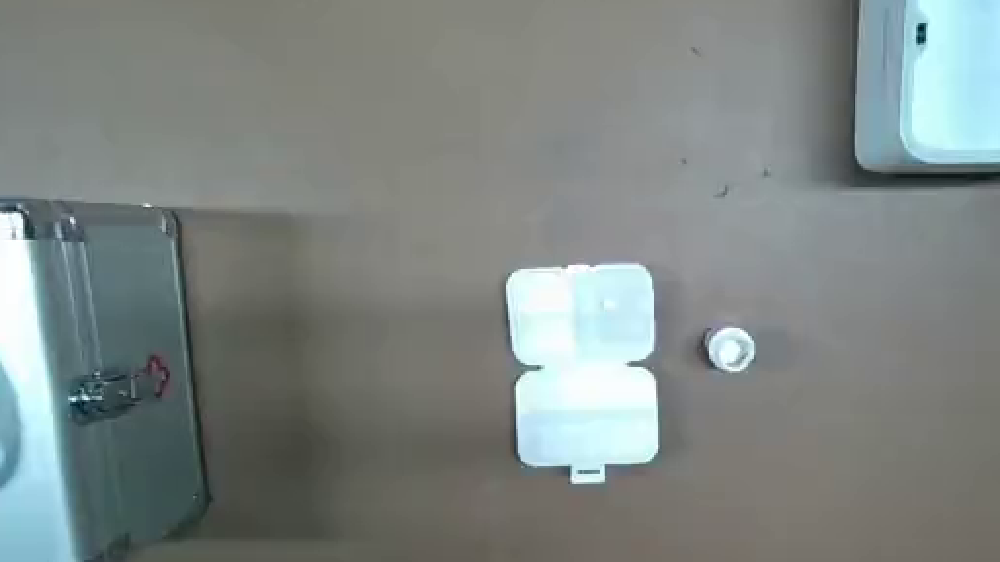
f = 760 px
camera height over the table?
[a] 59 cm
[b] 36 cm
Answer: [a] 59 cm
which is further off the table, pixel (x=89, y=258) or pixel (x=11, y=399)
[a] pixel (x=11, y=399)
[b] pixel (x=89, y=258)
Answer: [a] pixel (x=11, y=399)
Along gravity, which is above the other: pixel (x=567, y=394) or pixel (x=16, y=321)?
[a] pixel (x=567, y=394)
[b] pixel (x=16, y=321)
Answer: [b] pixel (x=16, y=321)
